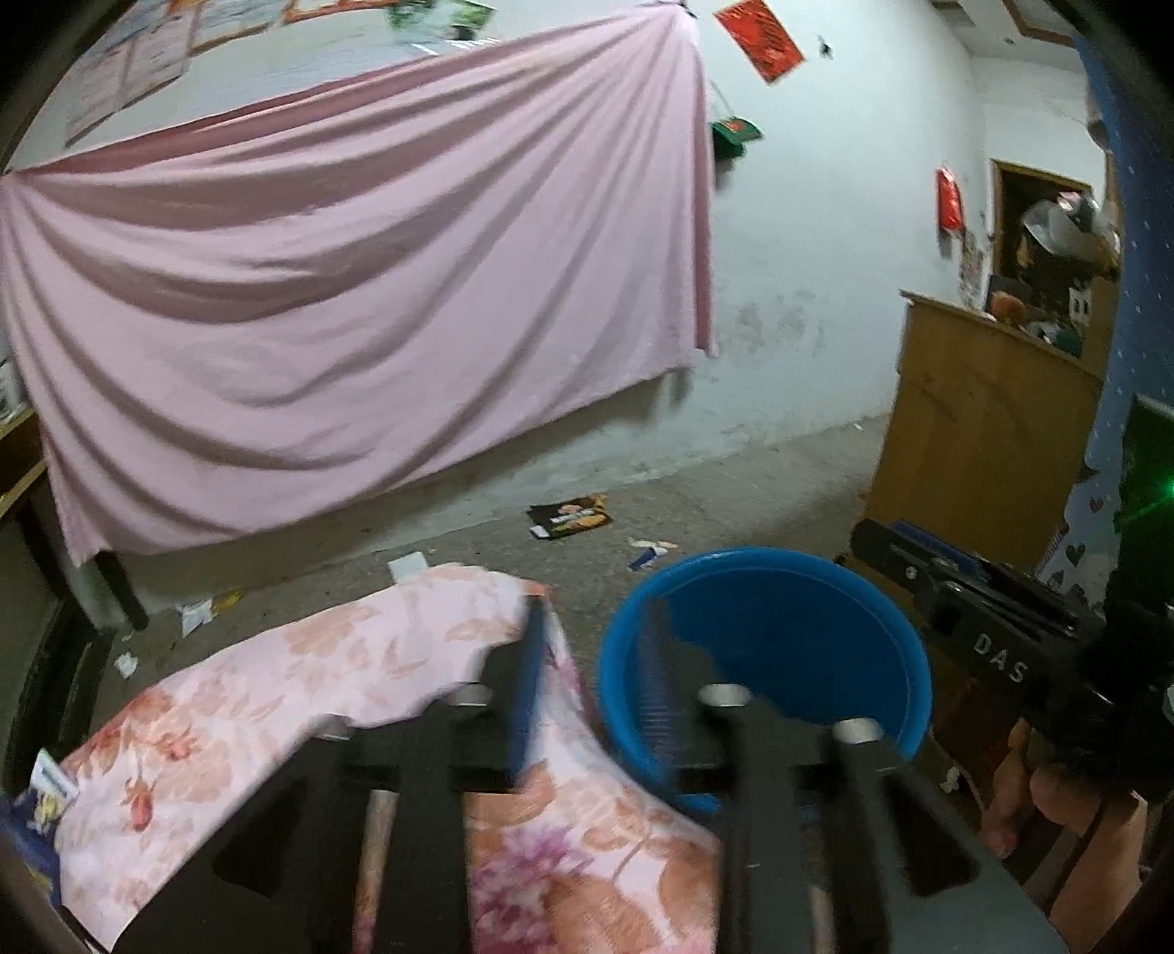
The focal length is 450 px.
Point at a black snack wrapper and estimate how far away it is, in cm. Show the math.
Pixel: (571, 517)
Edge pixels: (530, 525), (606, 511)
Size in pixels = √((606 - 530)² + (525 - 511)²) = 77 px
Actual size ≈ 21.7 cm
Depth = focal length × actual size / size in pixels = 450 × 21.7 / 77 = 126.8 cm
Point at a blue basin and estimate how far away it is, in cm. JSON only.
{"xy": [763, 579], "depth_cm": 40.3}
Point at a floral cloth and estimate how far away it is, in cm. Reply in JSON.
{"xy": [330, 674], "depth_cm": 23.9}
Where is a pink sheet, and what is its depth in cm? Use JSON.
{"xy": [352, 293], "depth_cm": 77.2}
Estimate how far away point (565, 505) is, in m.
1.301
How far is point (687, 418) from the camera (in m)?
1.392
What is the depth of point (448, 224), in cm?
79.7
